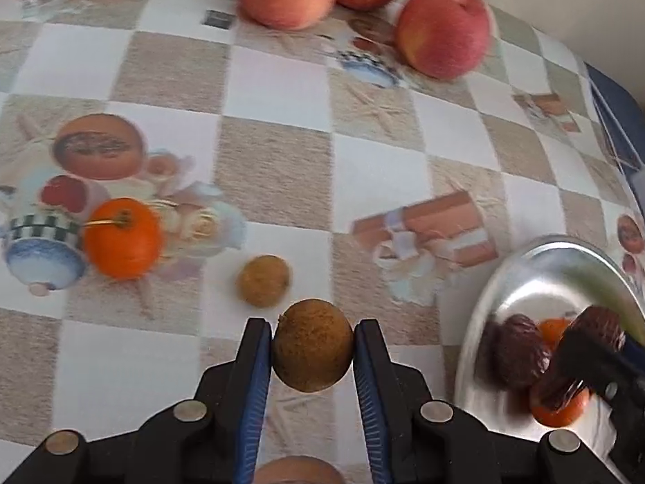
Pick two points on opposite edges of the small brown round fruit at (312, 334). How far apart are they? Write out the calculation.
Real span: about 2.6 cm
Edges: (312, 298), (312, 392)
Span in pixels = 392 - 298 = 94 px
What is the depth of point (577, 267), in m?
0.261
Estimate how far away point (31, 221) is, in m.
0.179
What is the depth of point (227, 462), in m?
0.067
